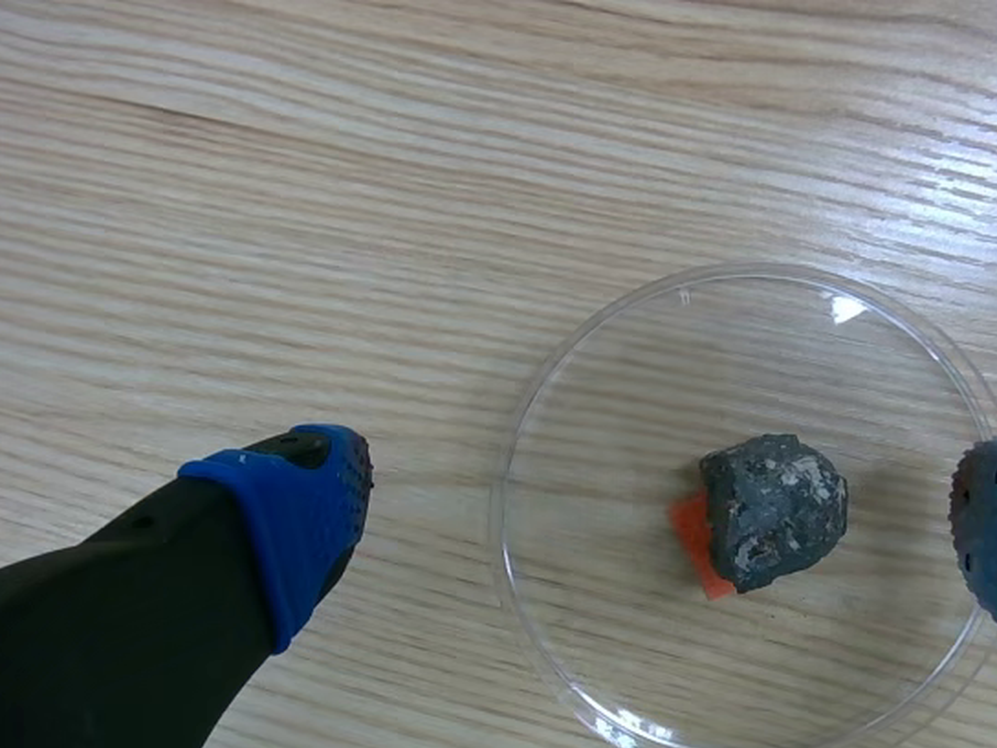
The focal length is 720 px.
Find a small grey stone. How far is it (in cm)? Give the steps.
Pixel: (779, 495)
Edge pixels: (711, 529), (846, 480)
Size in pixels = sqrt((846 - 711)**2 + (529 - 480)**2) = 144 px
Actual size ~ 2.5 cm
Distance from the camera = focal length * actual size / size in pixels = 720 * 2.5 / 144 = 12.5 cm
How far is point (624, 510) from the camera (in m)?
0.139
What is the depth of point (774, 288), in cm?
13.3
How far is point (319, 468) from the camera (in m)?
0.101
